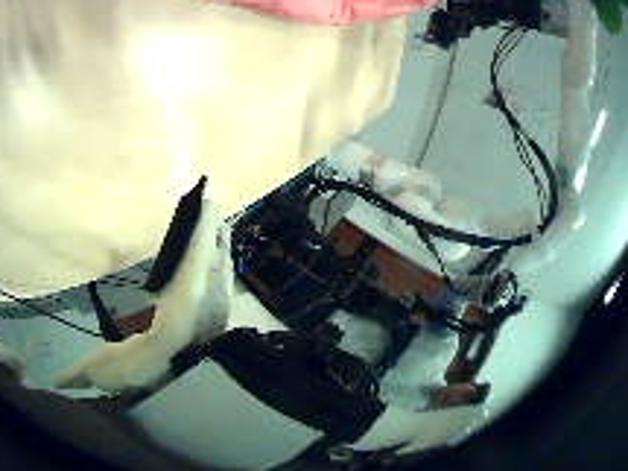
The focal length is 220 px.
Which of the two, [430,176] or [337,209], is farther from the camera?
[337,209]

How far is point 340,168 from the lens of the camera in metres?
0.60

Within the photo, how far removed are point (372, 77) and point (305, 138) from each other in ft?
0.94

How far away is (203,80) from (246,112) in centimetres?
8.5

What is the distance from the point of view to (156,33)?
0.328ft

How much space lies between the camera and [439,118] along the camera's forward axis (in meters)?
1.07

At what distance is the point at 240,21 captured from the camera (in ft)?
0.48

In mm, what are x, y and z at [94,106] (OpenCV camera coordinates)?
(-189, -79, 113)

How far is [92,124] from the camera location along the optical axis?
4.85 inches

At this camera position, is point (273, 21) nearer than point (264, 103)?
Yes

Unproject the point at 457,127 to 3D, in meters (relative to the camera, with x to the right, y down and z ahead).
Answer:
(0.808, -0.455, 1.057)

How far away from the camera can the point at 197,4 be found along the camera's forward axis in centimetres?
10.1

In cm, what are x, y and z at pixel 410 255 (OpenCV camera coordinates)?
(69.5, 21.1, 176.3)

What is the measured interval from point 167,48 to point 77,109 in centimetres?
10.5

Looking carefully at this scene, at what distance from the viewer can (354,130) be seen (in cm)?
57.7

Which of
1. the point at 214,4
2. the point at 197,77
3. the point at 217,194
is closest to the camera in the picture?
the point at 214,4

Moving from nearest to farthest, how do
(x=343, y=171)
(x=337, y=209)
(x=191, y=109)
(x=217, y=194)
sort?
(x=191, y=109) < (x=217, y=194) < (x=343, y=171) < (x=337, y=209)

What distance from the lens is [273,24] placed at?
176mm

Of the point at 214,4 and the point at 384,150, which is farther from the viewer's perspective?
the point at 384,150

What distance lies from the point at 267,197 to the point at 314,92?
27.8cm

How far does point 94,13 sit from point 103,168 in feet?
0.51

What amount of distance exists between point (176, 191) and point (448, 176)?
1462mm

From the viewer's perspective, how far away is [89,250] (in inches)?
8.89
